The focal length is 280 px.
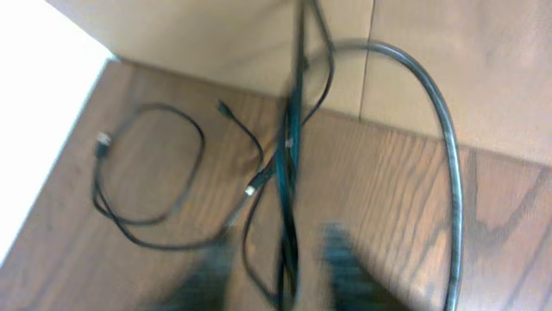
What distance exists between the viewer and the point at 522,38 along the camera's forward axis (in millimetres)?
168

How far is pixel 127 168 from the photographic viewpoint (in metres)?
0.40

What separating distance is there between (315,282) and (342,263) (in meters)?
0.25

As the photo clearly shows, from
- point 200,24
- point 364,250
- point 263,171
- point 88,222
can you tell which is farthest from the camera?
point 88,222

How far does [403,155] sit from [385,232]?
3.48 inches

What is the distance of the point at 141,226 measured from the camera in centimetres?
37.1

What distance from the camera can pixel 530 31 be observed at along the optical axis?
16.2 cm

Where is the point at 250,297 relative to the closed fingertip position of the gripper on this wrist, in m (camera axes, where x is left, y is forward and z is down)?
(0.025, 0.217, 0.125)

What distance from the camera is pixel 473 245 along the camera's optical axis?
0.27 meters

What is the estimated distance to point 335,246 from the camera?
0.08 m

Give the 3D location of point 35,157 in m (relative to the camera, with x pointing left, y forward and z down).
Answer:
(0.348, 0.406, 0.005)

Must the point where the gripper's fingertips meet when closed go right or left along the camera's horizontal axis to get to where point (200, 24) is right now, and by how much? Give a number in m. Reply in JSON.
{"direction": "left", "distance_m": 0.071}

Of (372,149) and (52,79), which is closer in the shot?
(372,149)

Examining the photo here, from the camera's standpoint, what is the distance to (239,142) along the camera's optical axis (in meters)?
0.37

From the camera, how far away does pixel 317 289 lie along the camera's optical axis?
297mm

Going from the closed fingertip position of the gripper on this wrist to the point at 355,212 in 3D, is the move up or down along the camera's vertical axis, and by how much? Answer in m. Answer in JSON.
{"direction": "down", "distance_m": 0.029}

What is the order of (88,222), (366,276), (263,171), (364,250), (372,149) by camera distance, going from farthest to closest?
1. (88,222)
2. (263,171)
3. (372,149)
4. (364,250)
5. (366,276)

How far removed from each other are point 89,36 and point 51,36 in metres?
0.05

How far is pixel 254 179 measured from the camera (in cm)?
35.0

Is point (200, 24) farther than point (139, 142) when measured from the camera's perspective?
No

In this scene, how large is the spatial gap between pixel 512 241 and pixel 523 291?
0.04 meters

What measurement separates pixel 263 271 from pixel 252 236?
1.62 inches

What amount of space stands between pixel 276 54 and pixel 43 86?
348mm

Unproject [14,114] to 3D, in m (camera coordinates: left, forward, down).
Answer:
(0.345, 0.369, -0.053)

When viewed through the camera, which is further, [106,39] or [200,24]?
[106,39]

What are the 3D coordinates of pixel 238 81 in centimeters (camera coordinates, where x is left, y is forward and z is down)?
(4.6, 37.0, -9.6)

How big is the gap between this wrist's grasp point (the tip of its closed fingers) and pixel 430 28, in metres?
0.18
